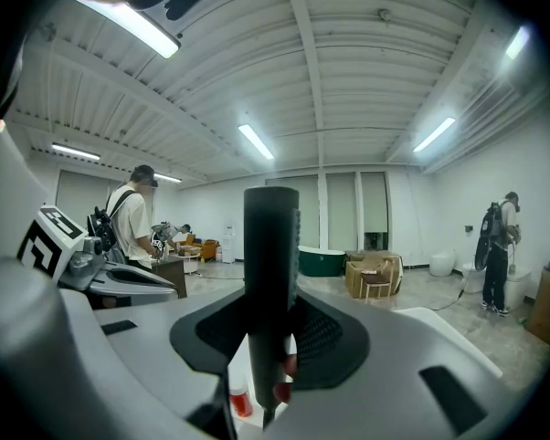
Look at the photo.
- Can you tell me whether the surface at x=240, y=256 or the surface at x=313, y=236 is closer to the camera?
- The surface at x=313, y=236
- Between the surface at x=241, y=108 and the surface at x=156, y=172, how far is it (metres)? Round it.
- 3.6m
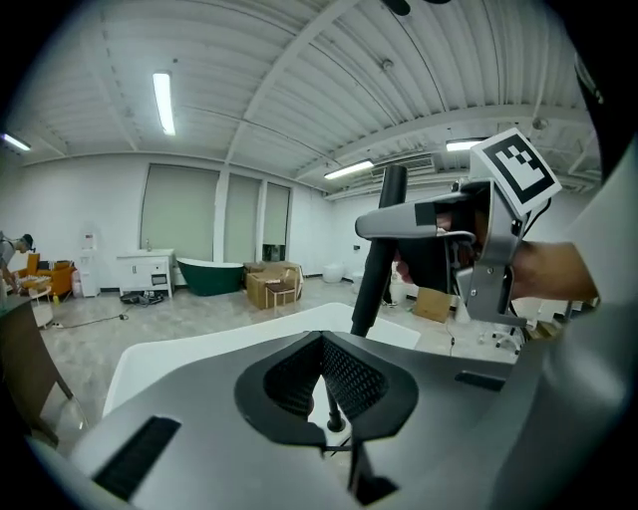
- Can you tell me whether the surface at x=267, y=256 or the surface at x=233, y=281 is closer to the camera?
- The surface at x=233, y=281
- Between the surface at x=289, y=267 and the surface at x=244, y=270, how far is it (metres)? Round it.
- 1.2m
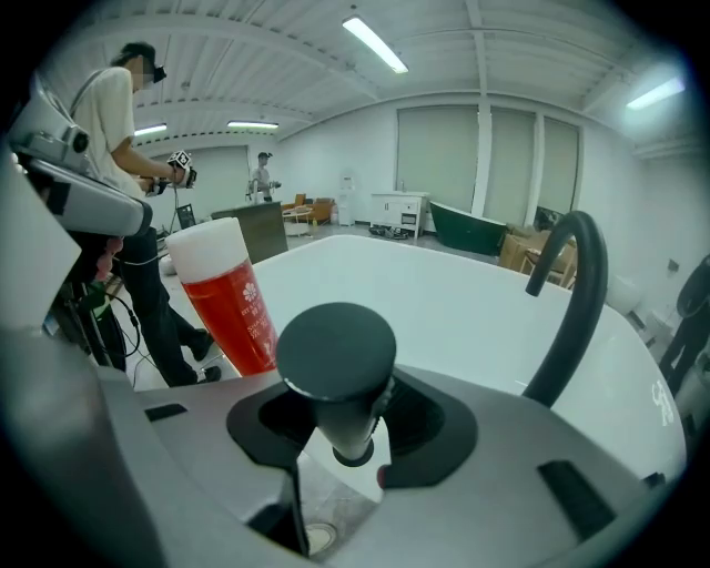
- Can you tell me whether the surface at x=236, y=164 or the surface at x=459, y=163 is closer to the camera?
- The surface at x=459, y=163
- Between the surface at x=459, y=163 and the surface at x=362, y=132, how far is it (metres)? Round it.
- 2.2m
